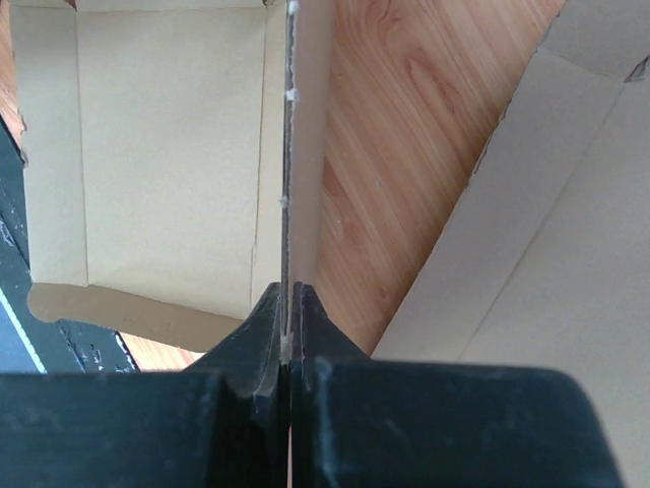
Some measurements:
Prompt: Guess how far the spot at x=170, y=73 is from the lens.
[1] 726 millimetres
[2] 346 millimetres
[3] 1525 millimetres
Response: 2

Prompt: Guess how far the spot at x=648, y=379 is from the lens.
[1] 303 millimetres
[2] 115 millimetres
[3] 186 millimetres
[4] 493 millimetres
Response: 1

Prompt: Guess how far the spot at x=634, y=177 is from the lens.
[1] 59 millimetres
[2] 27 millimetres
[3] 129 millimetres
[4] 281 millimetres
Response: 4

Prompt: Guess how far the spot at x=85, y=68 is from the lens.
[1] 657 millimetres
[2] 197 millimetres
[3] 360 millimetres
Response: 3

Prompt: Guess how far the spot at x=456, y=375 is from the lens.
[1] 35 millimetres
[2] 216 millimetres
[3] 118 millimetres
[4] 64 millimetres
Response: 1

